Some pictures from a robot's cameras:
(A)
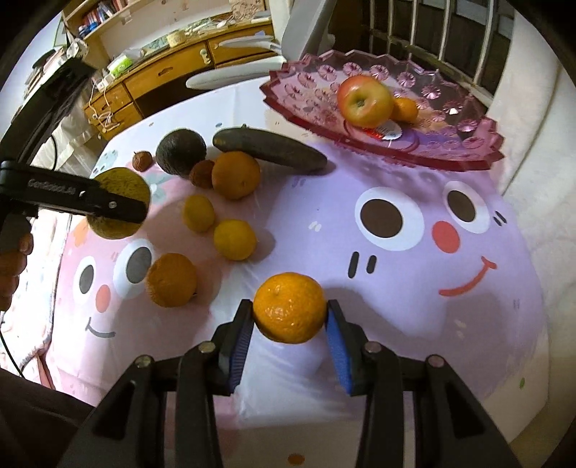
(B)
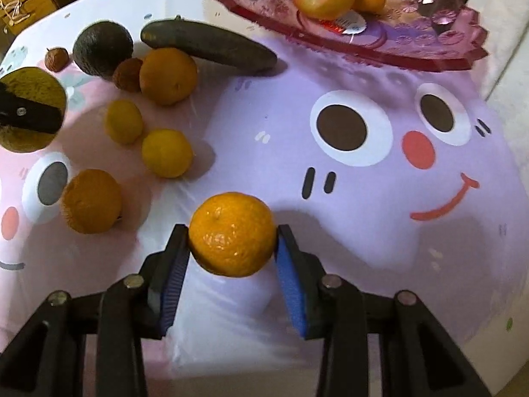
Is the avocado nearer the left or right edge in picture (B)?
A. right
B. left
B
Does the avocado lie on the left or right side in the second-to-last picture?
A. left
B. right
A
